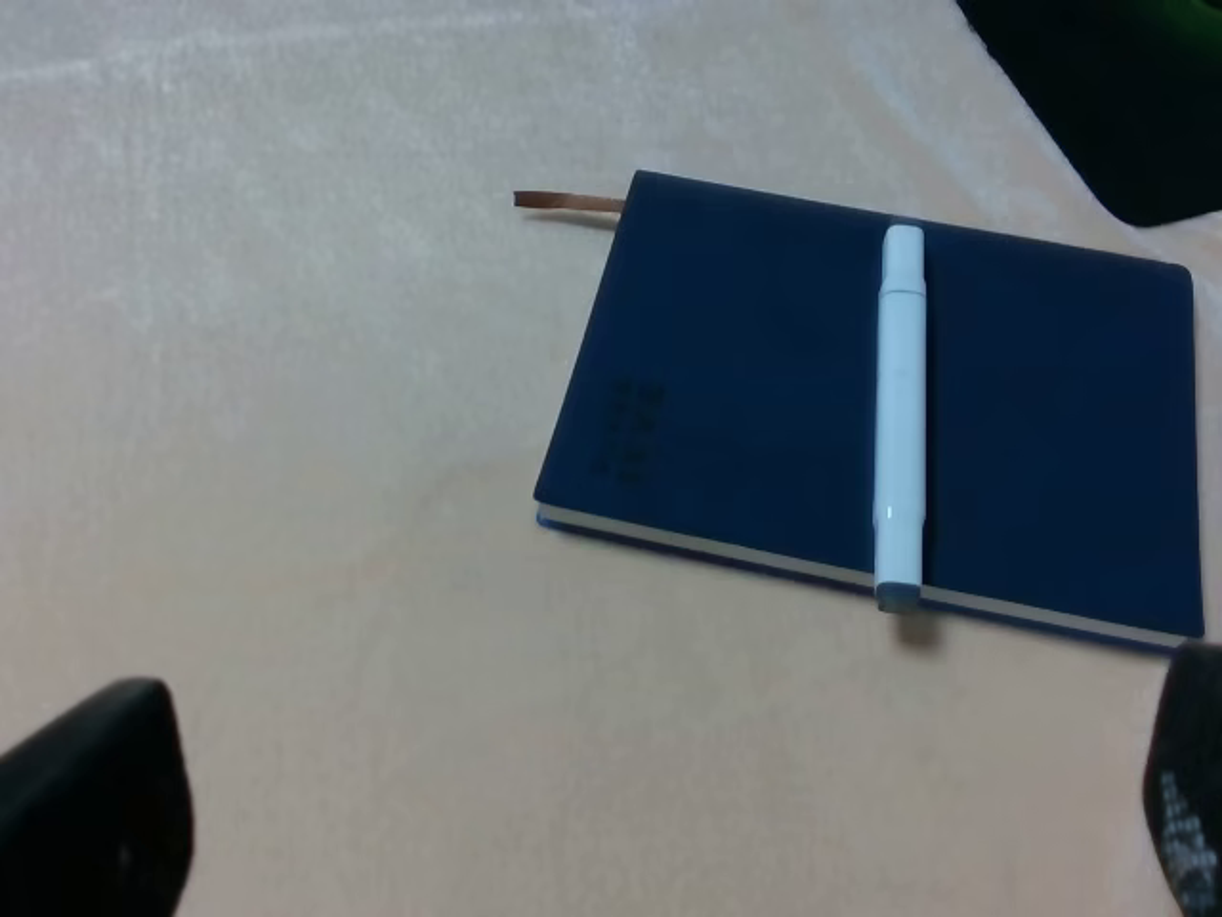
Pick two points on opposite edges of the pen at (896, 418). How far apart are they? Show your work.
Real size ≈ 1.6 cm
Endpoints: (875, 418), (925, 418)
Apparent size = 925 - 875 = 50 px
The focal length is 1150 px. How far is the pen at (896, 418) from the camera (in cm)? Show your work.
Depth = focal length · real size / apparent size = 1150 · 1.6 / 50 = 36.8 cm
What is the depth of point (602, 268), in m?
0.438
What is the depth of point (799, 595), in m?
0.369
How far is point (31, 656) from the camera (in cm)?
35.5
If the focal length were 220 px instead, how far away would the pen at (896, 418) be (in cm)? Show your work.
Depth = focal length · real size / apparent size = 220 · 1.6 / 50 = 7.0 cm
